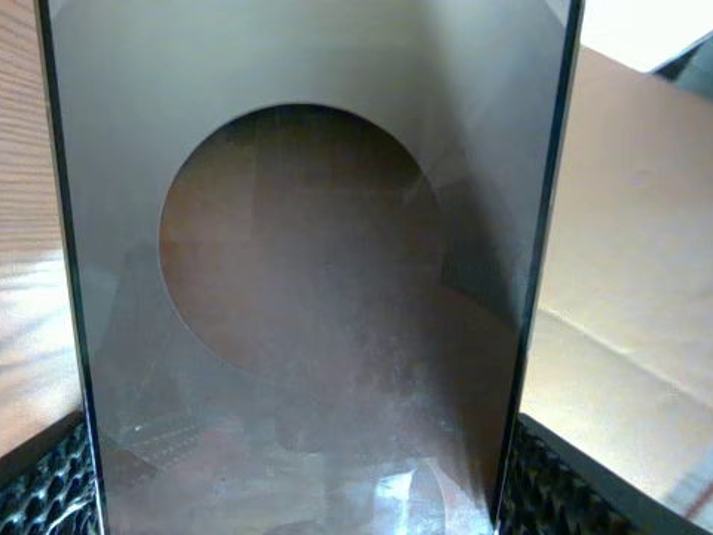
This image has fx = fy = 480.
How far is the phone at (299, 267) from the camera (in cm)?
7.9
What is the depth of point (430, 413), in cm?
8.8
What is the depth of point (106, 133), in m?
0.073
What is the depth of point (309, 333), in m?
0.084
